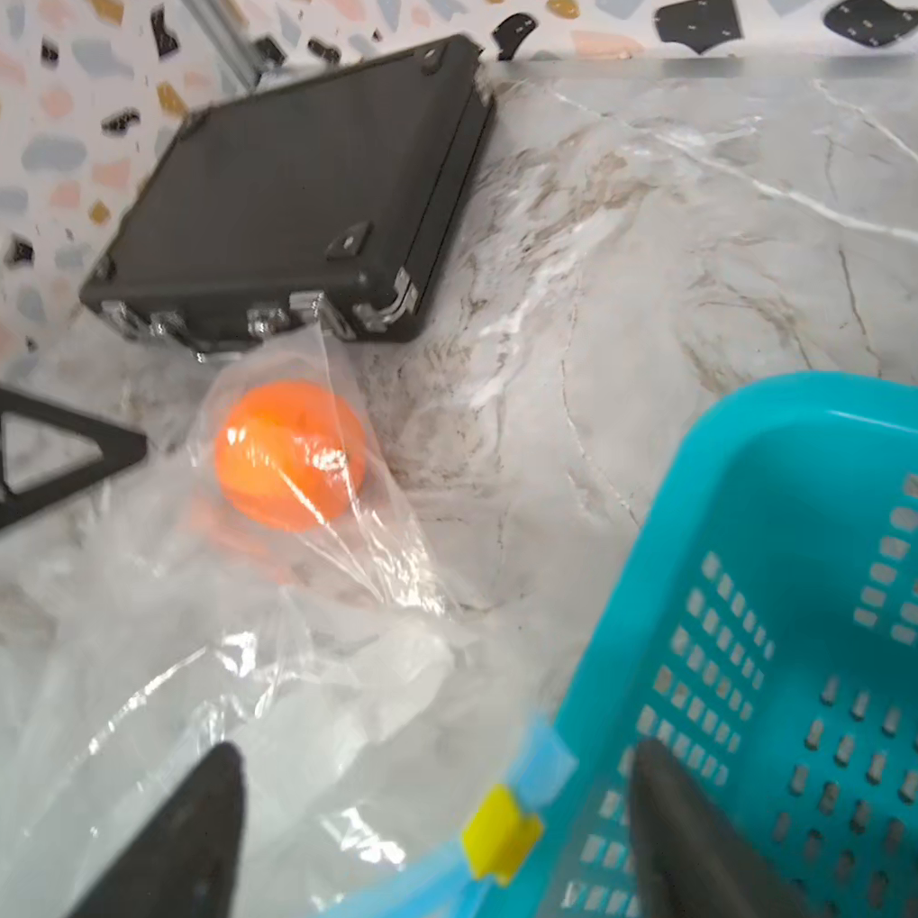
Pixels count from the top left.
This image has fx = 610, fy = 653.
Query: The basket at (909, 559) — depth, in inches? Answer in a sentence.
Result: In this image, the depth of the basket at (909, 559) is roughly 6.9 in.
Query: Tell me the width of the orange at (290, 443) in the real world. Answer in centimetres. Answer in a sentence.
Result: A grasp on the orange at (290, 443) requires a jaw opening of about 7.8 cm.
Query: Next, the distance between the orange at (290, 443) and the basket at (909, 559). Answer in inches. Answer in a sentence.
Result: Between the orange at (290, 443) and the basket at (909, 559), the distance is 9.9 in.
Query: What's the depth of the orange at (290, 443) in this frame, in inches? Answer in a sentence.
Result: In camera coordinates, the orange at (290, 443) has a depth of 12.1 in.
